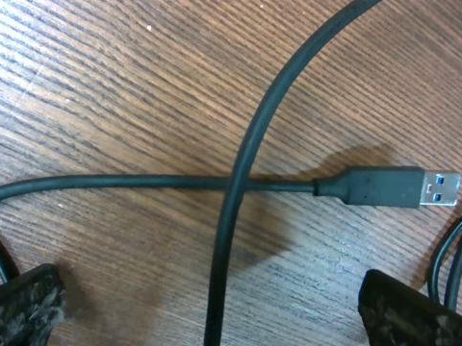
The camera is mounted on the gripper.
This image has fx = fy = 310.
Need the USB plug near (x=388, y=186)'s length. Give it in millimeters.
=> 50
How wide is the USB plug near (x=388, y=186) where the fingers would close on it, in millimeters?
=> 14
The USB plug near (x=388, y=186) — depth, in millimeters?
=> 110
